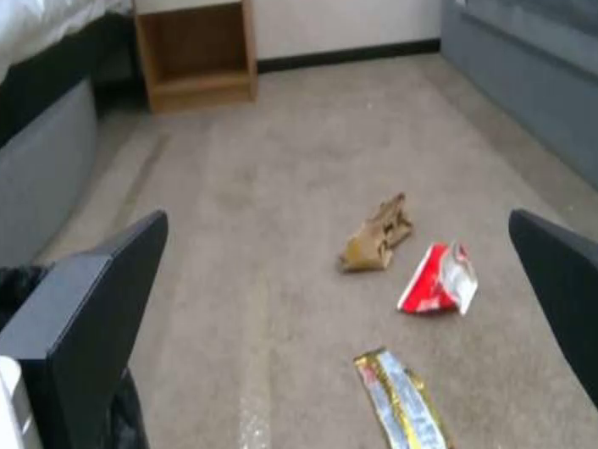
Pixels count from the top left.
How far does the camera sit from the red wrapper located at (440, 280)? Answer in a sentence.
Judging by eye, the red wrapper located at (440, 280) is 66.6 cm from the camera.
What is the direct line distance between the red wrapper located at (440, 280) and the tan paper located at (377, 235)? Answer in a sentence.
The straight-line distance between the red wrapper located at (440, 280) and the tan paper located at (377, 235) is 14.9 cm.
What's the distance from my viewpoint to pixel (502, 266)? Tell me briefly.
The depth of pixel (502, 266) is 74.5 cm.
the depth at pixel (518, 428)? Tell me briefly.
Pixel (518, 428) lies at roughly 51.5 cm from the camera.
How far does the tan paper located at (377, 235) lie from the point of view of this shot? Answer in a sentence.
From the viewpoint of this photo, the tan paper located at (377, 235) is 77.8 cm away.
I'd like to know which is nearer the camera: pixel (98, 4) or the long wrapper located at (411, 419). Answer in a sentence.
Depth-wise, of pixel (98, 4) and the long wrapper located at (411, 419), the nearer is the long wrapper located at (411, 419).
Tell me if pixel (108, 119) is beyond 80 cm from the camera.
Yes
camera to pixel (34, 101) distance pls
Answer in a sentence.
From the viewpoint of this photo, pixel (34, 101) is 94.8 cm away.
